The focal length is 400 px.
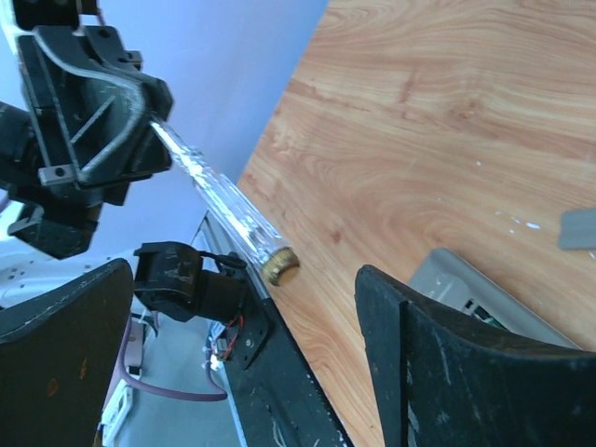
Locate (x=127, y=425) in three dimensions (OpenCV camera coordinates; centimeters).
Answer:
(-34.7, 41.1, 77.9)

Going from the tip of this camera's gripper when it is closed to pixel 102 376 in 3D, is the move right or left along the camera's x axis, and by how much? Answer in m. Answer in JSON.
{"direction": "left", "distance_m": 0.038}

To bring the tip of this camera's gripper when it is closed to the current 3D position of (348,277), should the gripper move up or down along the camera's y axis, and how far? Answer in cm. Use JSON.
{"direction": "down", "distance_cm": 3.6}

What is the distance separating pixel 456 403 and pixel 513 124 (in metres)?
0.29

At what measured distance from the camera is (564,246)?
24.9 centimetres

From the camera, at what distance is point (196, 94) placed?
700mm

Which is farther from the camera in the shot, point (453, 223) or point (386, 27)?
point (386, 27)

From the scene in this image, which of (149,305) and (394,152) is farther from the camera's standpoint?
(149,305)

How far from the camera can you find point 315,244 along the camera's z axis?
46.3 cm

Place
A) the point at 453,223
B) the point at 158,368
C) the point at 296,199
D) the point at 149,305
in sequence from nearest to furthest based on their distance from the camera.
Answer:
the point at 453,223
the point at 149,305
the point at 296,199
the point at 158,368

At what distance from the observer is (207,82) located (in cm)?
69.8

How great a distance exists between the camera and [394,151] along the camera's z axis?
407mm

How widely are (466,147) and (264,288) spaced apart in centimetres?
30.0

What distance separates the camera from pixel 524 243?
0.27 m

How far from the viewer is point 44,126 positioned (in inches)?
9.00

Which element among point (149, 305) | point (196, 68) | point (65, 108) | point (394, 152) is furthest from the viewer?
point (196, 68)

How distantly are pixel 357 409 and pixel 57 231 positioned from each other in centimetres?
29.9

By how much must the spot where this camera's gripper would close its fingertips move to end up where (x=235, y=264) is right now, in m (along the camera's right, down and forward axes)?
(-0.072, 0.042, 0.434)

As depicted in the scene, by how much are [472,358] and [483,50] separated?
0.36 metres

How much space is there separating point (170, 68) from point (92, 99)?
19.69 inches

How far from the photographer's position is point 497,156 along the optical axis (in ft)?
1.02

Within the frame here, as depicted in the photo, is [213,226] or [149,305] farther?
[213,226]

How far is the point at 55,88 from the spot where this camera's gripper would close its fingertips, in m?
0.17

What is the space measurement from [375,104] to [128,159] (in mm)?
321

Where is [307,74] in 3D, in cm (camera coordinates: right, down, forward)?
(1.4, -23.9, 64.2)

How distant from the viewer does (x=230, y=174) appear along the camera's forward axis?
2.583 ft

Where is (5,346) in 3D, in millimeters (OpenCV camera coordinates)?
(-54, 23, 69)
